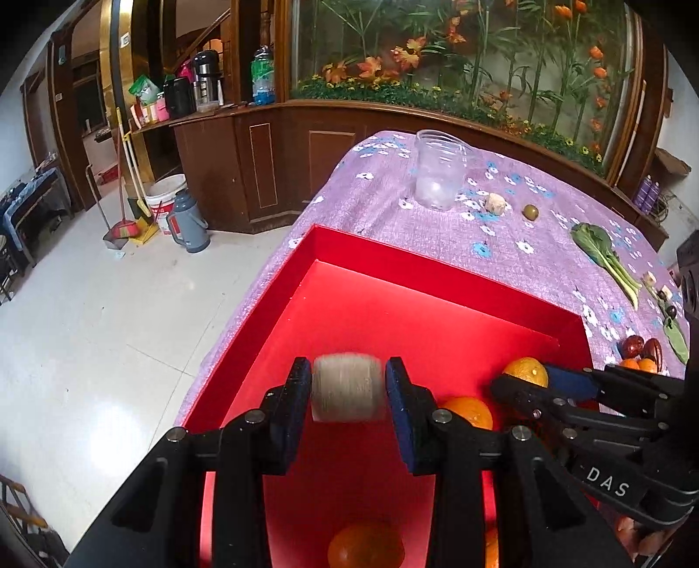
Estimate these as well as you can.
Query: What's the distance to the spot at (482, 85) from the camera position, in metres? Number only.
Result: 0.844
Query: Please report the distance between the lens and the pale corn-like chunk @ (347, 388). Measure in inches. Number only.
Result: 4.7
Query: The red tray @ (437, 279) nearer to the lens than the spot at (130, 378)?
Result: yes
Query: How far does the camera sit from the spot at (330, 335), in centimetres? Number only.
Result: 17.0
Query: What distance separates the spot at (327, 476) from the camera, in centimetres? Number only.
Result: 11.4
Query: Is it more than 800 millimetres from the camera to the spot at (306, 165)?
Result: yes
